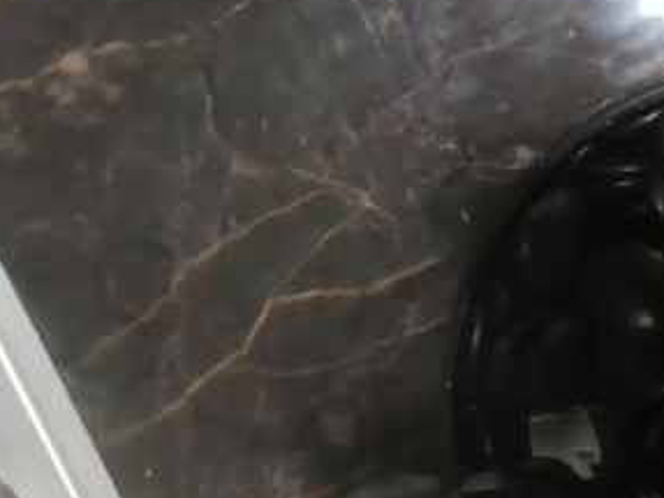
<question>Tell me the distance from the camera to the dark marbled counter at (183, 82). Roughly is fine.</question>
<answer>259 mm</answer>
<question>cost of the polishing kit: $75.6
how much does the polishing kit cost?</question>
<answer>$75.6</answer>
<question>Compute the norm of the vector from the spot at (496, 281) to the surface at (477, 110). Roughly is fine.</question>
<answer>61 mm</answer>
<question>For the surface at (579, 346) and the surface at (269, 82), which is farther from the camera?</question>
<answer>the surface at (269, 82)</answer>
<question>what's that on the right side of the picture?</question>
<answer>a shiny black rounded object</answer>
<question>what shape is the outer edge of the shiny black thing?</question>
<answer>curved, like part of a circle</answer>
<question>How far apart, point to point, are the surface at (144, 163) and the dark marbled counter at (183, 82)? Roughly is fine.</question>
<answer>23 mm</answer>
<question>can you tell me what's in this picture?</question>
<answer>it's a close view of a dark, marble-look surface with golden-brown veins, with a glossy black rounded object on the right and a pale strip at the lower left.</answer>
